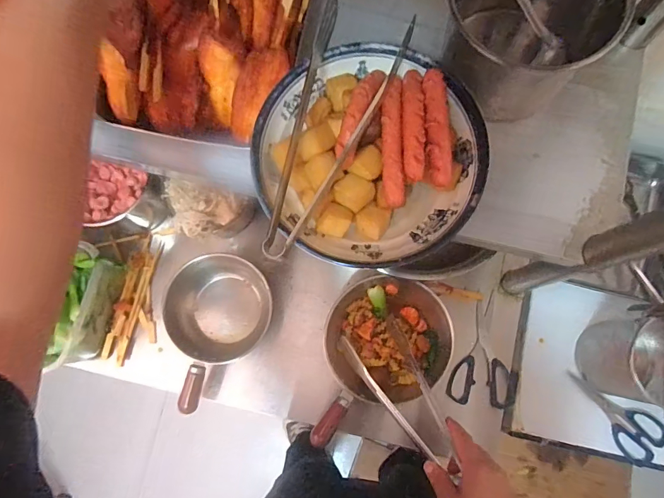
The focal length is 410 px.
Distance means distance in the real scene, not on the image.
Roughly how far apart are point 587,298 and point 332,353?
0.46m

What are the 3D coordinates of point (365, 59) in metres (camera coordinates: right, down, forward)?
(0.034, -0.180, 0.410)

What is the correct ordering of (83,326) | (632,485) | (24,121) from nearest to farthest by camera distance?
(24,121), (83,326), (632,485)

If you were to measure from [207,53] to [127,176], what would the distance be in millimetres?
308

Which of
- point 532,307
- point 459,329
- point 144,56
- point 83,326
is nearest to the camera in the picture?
point 144,56

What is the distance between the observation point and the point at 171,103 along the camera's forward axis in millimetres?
434

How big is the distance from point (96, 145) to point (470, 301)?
1.805ft

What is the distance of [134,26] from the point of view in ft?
1.37

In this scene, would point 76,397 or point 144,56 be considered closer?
point 144,56

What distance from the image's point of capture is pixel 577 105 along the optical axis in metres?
0.47

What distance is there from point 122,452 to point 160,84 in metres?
1.35

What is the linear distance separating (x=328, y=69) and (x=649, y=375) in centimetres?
72.5

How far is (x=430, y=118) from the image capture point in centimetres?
37.5

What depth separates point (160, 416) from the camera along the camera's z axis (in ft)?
4.55

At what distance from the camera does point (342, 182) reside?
0.39m

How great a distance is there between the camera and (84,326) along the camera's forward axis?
1.944 feet

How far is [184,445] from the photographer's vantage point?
1.38 metres

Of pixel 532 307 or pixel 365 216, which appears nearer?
pixel 365 216

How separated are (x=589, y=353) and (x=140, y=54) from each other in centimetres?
77.0

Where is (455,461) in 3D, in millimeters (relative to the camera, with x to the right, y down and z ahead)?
(145, 249, 463)

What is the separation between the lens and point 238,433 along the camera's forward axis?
1.38 m

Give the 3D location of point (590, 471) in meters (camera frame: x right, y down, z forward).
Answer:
(0.841, 0.724, 1.261)

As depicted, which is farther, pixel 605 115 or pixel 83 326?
pixel 83 326
